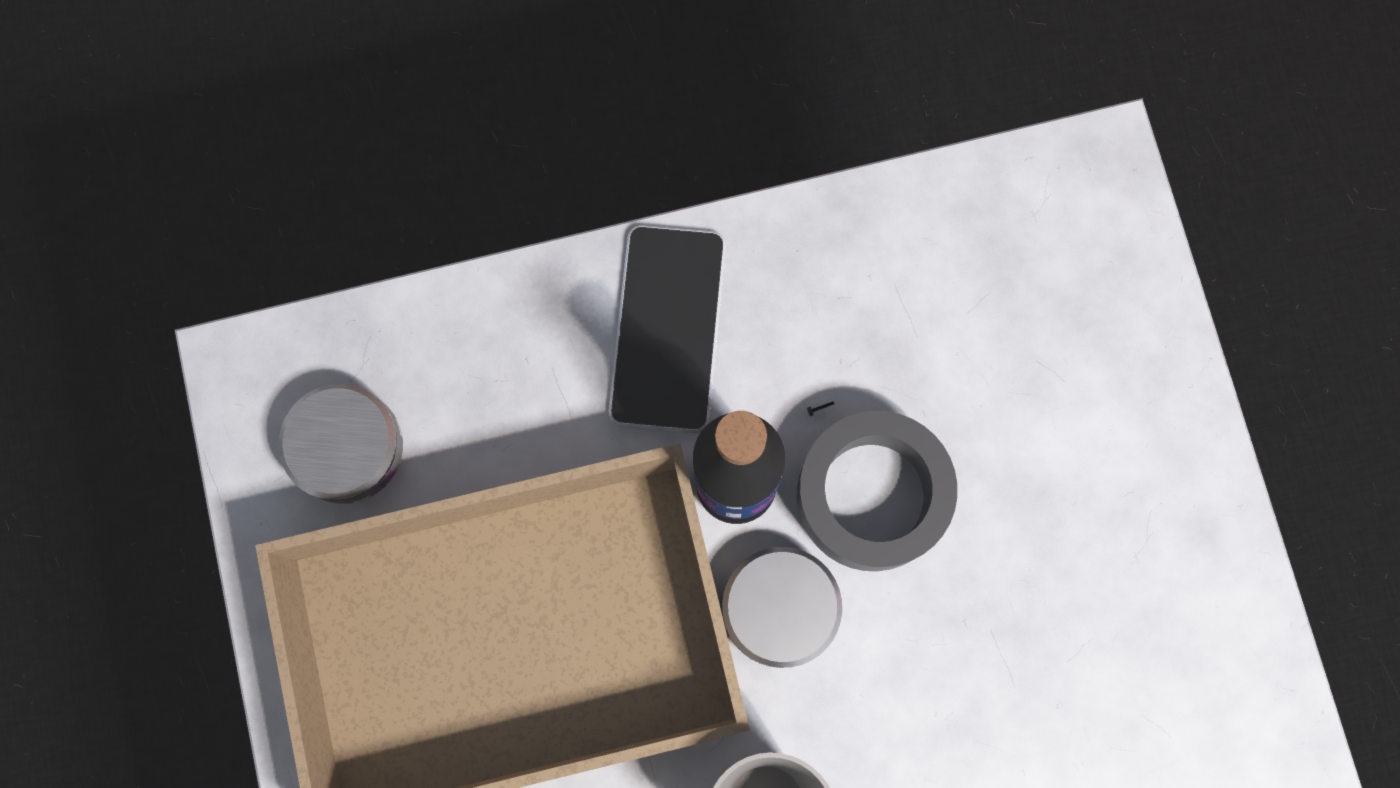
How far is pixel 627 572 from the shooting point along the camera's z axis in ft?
3.51

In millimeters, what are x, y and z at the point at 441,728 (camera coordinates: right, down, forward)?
(-186, 240, 1052)

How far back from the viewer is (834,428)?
1.04 metres

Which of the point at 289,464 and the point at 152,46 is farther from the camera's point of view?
the point at 152,46

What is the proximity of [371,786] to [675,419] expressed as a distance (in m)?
0.34

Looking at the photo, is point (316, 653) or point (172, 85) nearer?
point (316, 653)

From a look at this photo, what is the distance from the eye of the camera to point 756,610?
1033 millimetres

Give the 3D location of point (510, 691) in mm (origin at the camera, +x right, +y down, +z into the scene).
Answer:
(-137, 214, 1057)

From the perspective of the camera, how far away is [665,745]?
0.98 m

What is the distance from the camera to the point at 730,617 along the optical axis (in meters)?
1.03

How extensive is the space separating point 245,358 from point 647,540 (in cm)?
33.4

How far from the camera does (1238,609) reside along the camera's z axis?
106.4cm

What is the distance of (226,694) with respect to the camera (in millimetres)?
1837

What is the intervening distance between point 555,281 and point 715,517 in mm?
217

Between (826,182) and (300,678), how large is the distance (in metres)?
0.53

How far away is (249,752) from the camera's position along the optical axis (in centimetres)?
182.4

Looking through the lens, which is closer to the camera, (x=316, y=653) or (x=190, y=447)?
(x=316, y=653)
